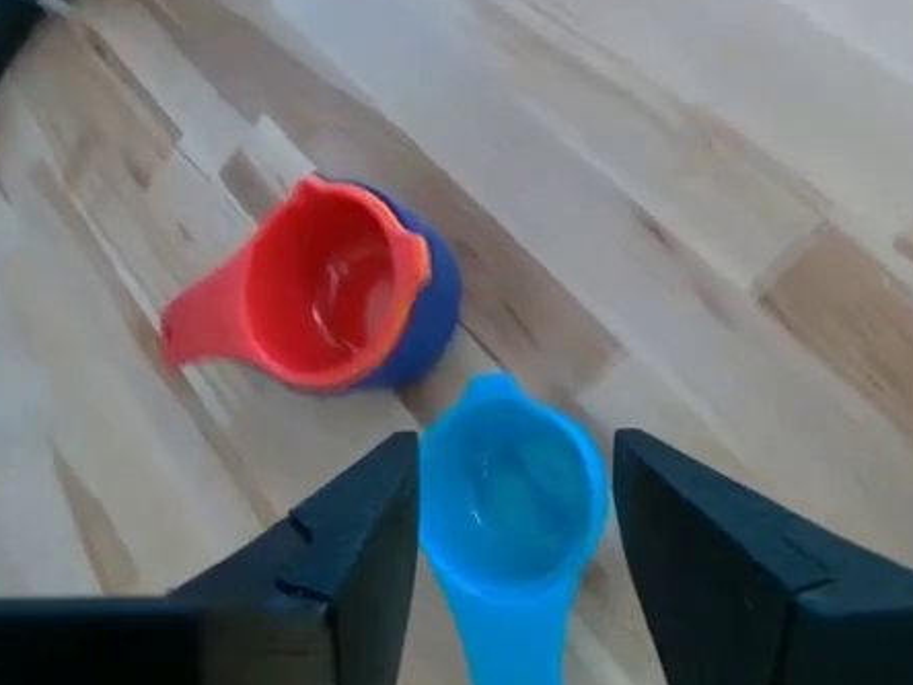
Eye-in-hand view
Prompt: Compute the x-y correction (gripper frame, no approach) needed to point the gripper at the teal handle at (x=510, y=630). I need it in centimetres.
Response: right: 0.7 and down: 12.0

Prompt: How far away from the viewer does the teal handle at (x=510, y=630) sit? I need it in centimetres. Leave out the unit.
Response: 23.3

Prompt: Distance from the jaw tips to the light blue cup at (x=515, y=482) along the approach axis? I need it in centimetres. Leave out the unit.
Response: 13.2

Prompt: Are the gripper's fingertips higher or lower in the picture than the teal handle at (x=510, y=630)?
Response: higher

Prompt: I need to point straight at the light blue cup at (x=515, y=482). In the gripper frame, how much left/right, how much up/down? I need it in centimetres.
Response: right: 1.1 and down: 8.8

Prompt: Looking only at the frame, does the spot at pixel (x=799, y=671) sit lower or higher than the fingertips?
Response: lower

